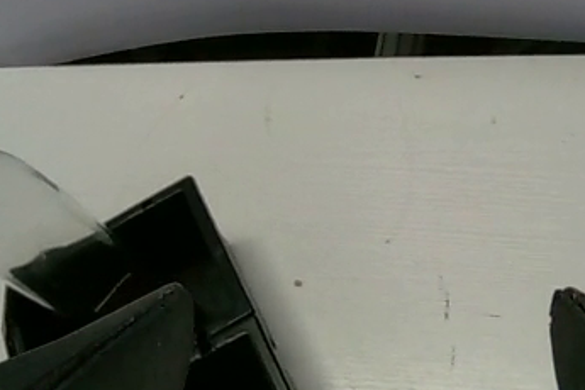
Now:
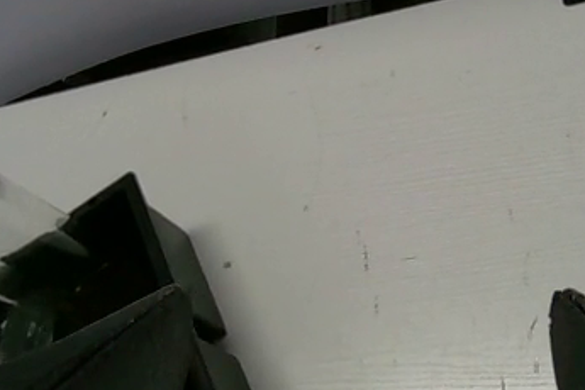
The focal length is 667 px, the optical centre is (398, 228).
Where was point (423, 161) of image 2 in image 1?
[517, 218]
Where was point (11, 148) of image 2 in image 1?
[74, 112]
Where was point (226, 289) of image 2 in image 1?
[294, 308]
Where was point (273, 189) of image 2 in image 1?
[356, 214]
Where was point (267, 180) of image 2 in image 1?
[349, 203]
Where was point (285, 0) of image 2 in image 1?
[388, 21]
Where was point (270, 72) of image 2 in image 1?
[364, 91]
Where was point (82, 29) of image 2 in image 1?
[172, 6]
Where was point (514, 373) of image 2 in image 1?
out of view
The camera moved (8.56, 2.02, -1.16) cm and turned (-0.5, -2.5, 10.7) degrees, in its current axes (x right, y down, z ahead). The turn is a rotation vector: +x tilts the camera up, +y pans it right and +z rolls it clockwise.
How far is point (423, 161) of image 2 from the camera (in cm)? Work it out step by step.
In image 1: (517, 218)
Lens distortion: small
With the camera's turn undone = (517, 218) rotated by (0.5, 2.5, -10.7) degrees = (543, 187)
Shift in x = 543 - 423 = 120 px
Pixels from centre = 543 - 398 = 145 px
Depth = (focal length * move right - pixels from centre * move ahead) / shift = (667 * 8.56 - 145 * (-1.16)) / 120 = (5709.52 - (-168.2)) / 120 = 5877.72 / 120 = 49.0 cm
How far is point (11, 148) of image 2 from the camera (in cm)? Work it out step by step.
In image 1: (74, 112)
Lens distortion: small
With the camera's turn undone = (74, 112) rotated by (0.5, 2.5, -10.7) degrees = (93, 167)
Shift in x = 93 - 11 = 82 px
Pixels from centre = 93 - 398 = -305 px
Depth = (focal length * move right - pixels from centre * move ahead) / shift = (667 * 8.56 - (-305) * (-1.16)) / 82 = (5709.52 - 353.8) / 82 = 5355.72 / 82 = 65.3 cm
